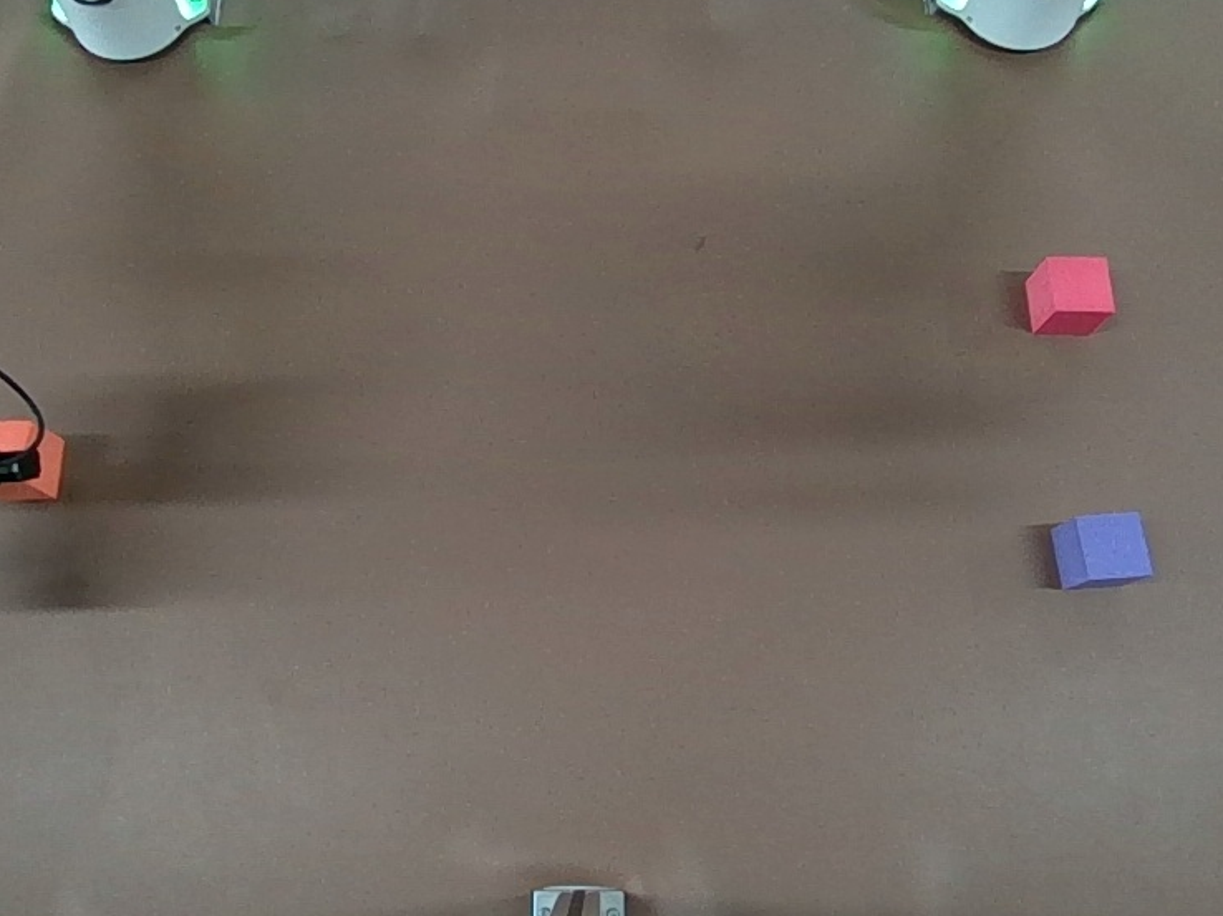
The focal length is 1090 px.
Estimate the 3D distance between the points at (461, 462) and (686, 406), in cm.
23.8
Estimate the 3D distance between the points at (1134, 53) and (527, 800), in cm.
107.3
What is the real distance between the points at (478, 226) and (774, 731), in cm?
60.7
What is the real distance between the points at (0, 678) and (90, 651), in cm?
8.7
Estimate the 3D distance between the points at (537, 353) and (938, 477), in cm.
42.7
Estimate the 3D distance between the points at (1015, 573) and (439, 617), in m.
0.561
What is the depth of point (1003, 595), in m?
1.051
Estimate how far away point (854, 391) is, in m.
1.131
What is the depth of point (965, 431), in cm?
111.4
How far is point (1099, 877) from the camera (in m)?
0.966
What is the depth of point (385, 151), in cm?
124.0
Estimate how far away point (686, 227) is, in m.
1.202
